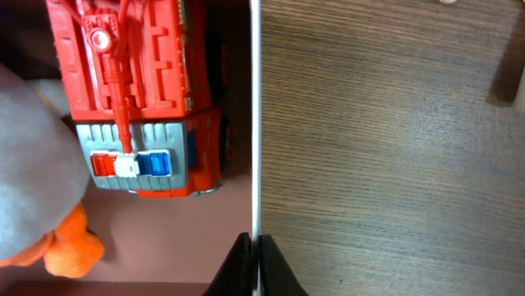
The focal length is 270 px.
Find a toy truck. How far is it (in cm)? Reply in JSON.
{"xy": [143, 53], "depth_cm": 9.2}
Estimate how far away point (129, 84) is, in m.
0.095
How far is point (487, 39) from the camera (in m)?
0.154
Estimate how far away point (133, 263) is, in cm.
19.3
